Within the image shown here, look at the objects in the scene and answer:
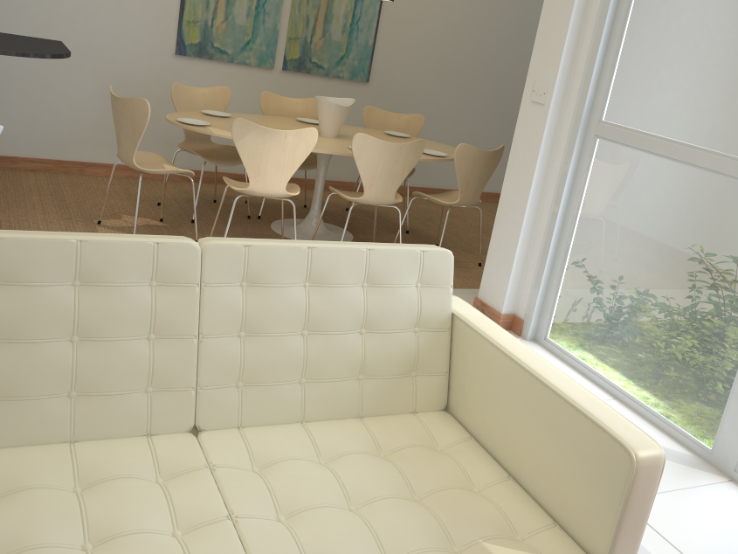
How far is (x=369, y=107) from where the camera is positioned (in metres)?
6.28

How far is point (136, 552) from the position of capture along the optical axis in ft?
5.25

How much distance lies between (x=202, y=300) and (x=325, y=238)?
3588 mm

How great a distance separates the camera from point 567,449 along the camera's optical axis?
1.92 m

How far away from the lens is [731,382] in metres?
3.24

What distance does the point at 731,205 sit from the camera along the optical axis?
128 inches

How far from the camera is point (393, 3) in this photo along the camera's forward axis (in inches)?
266

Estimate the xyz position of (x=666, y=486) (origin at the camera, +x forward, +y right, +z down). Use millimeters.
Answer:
(3091, 1187, 832)

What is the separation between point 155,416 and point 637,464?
3.86 ft

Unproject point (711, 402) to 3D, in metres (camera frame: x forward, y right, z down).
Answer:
(3.34, 1.48, 0.54)

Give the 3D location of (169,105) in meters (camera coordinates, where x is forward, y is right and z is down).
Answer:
(6.27, -1.62, -1.40)

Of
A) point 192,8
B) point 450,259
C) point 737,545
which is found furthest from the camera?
point 192,8

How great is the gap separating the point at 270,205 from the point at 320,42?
153 centimetres

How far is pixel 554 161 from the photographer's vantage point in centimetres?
415

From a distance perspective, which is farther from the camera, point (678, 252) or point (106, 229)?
point (106, 229)

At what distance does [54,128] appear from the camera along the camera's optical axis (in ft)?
19.6

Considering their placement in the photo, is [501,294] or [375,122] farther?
[375,122]

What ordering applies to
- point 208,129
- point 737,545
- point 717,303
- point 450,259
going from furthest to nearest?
point 208,129
point 717,303
point 737,545
point 450,259

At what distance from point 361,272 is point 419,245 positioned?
23 centimetres

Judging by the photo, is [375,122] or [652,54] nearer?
[652,54]

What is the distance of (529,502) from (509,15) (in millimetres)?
6199

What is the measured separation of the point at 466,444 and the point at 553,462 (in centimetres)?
33

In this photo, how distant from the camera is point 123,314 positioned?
6.35ft
